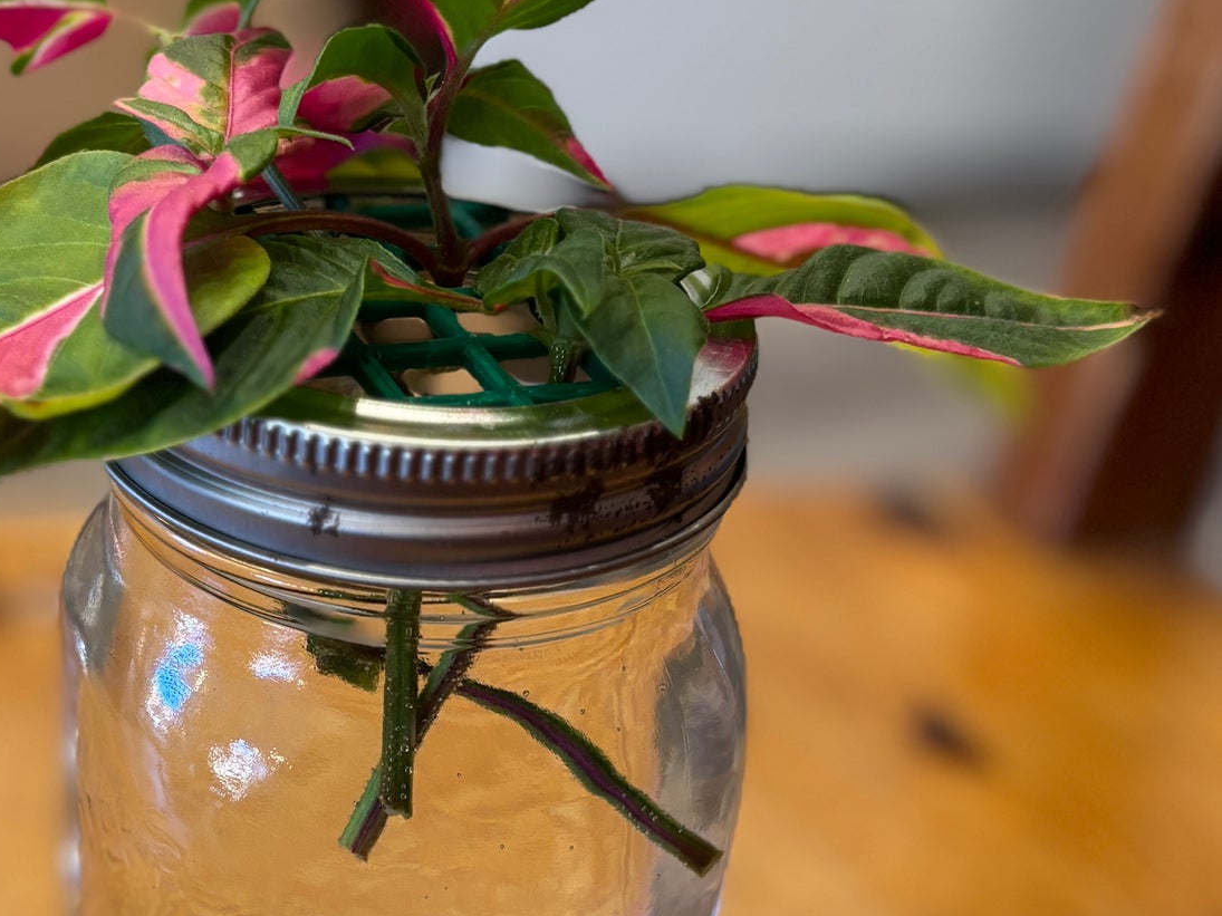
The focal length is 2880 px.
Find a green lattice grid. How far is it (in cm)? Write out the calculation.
Pixel: (453, 336)
Opposite edges: (332, 202), (564, 401)
Size in the image = sqrt((564 - 332)^2 + (401 - 202)^2) = 306 px
Real size ≈ 3.5 cm
Distance = focal length * real size / size in the image = 2880 * 3.5 / 306 = 32.9 cm
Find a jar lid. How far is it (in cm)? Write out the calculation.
Pixel: (458, 482)
Opposite edges: (132, 499), (742, 465)
Size in the image = sqrt((742 - 132)^2 + (499 - 465)^2) = 611 px
Real size ≈ 6.6 cm
Distance = focal length * real size / size in the image = 2880 * 6.6 / 611 = 31.1 cm
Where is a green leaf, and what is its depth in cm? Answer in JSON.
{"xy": [173, 402], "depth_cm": 29.9}
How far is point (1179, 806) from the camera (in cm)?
50.0
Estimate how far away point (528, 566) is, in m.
0.312
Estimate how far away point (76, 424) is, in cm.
29.9
